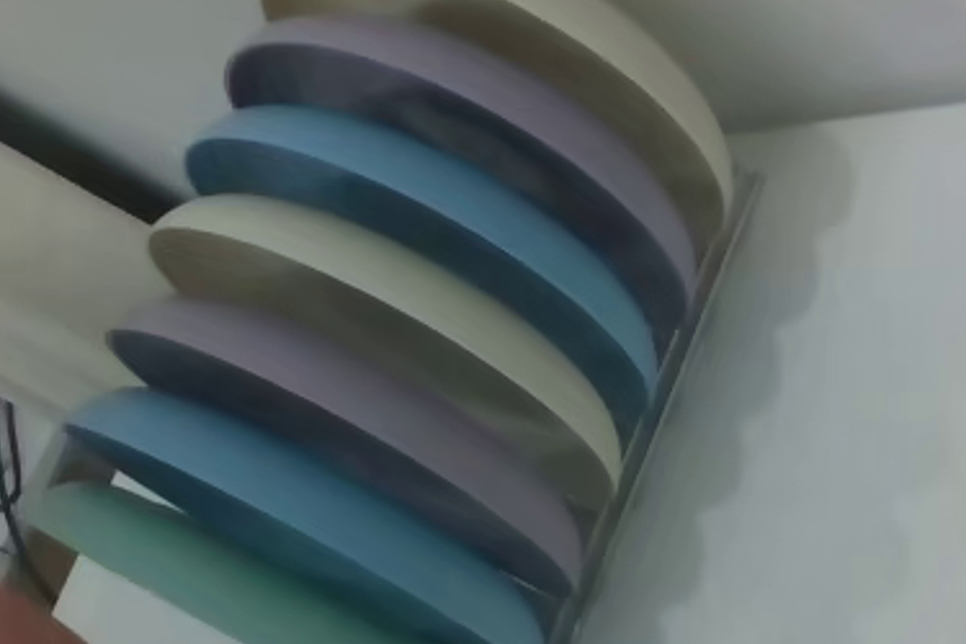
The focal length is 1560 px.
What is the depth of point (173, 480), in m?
0.487
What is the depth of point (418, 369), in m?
0.497
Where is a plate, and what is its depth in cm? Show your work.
Location: (397, 75)
Edge pixels: (272, 25), (693, 270)
Apparent size = √((693 − 272)² + (270 − 25)²) = 487 px
Actual size ≈ 16.5 cm
Depth = focal length × actual size / apparent size = 1560 × 16.5 / 487 = 52.9 cm
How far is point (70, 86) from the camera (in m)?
0.923
